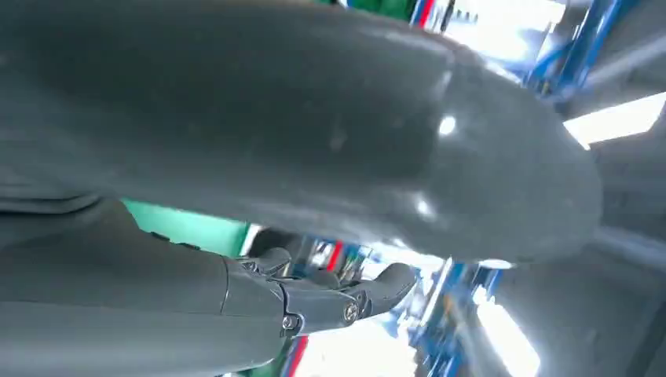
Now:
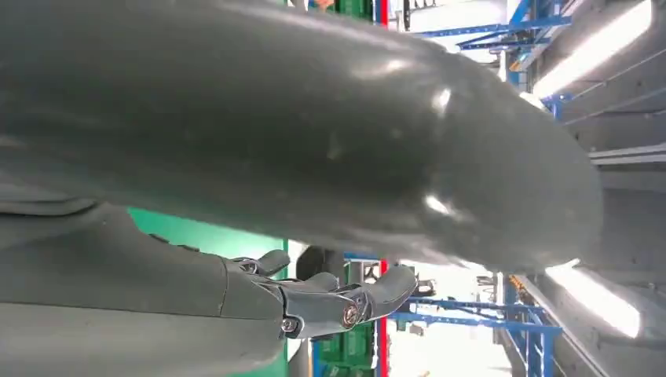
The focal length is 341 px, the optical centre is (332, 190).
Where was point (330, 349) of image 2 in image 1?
hidden
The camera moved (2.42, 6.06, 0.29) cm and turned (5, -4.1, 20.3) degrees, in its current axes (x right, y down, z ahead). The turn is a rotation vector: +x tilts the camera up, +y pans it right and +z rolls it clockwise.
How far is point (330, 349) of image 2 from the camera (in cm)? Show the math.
Match in image 1: hidden, so can't triangulate
Depth ~ 319.3 cm
